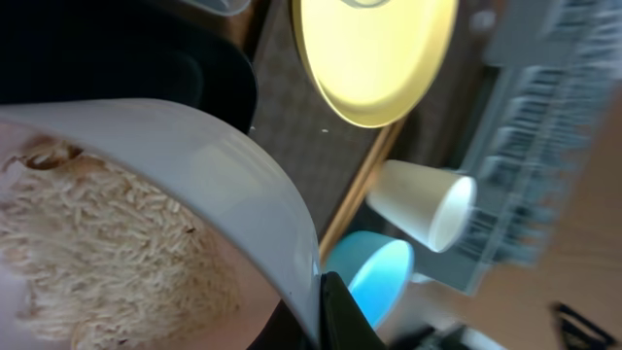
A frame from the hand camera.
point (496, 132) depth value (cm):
40.1
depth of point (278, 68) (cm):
20.9
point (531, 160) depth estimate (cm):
37.5
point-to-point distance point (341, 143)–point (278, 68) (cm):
9.6
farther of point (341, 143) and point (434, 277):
point (434, 277)
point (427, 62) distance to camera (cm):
30.0
